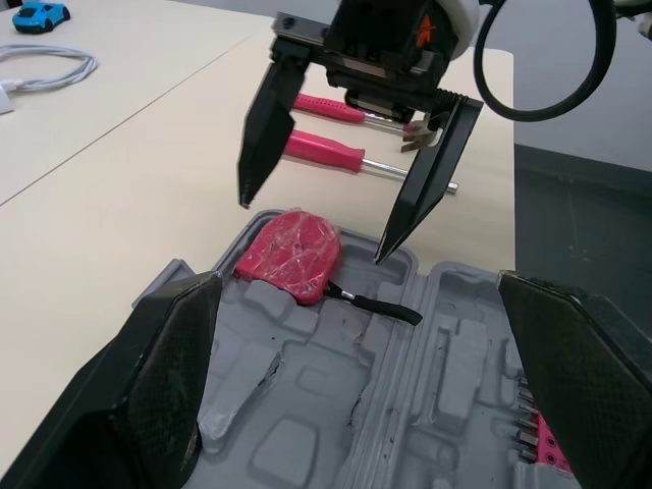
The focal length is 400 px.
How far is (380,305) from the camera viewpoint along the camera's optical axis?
0.770 ft

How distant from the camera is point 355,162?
1.202 feet

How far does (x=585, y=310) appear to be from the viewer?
7.0cm

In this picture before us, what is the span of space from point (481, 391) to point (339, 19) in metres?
0.193

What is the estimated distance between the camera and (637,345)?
62mm

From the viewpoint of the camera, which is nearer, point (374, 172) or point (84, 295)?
point (84, 295)

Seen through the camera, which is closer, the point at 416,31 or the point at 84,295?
the point at 416,31

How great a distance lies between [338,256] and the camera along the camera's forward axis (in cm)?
26.2

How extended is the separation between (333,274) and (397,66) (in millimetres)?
143

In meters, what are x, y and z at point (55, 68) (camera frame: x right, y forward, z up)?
(-0.338, 0.484, 0.219)

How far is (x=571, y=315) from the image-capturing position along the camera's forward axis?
73 millimetres

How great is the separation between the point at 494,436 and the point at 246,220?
222 mm

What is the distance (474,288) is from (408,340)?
67 millimetres

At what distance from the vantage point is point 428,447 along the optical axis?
0.195 metres

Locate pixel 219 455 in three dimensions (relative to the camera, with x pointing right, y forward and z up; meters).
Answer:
(-0.051, 0.184, -0.097)

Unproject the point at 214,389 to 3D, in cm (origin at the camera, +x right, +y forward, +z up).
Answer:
(-6.0, 20.5, -7.4)

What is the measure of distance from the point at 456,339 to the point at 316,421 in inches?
3.53

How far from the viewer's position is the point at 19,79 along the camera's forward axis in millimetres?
434

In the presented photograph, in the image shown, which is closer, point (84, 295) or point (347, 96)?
point (347, 96)

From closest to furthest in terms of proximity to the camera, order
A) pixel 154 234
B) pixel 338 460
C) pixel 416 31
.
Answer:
pixel 416 31 → pixel 338 460 → pixel 154 234

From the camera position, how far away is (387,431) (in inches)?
7.22

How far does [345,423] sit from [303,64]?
176 mm

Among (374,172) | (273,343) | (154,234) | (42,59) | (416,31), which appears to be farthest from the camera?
(42,59)
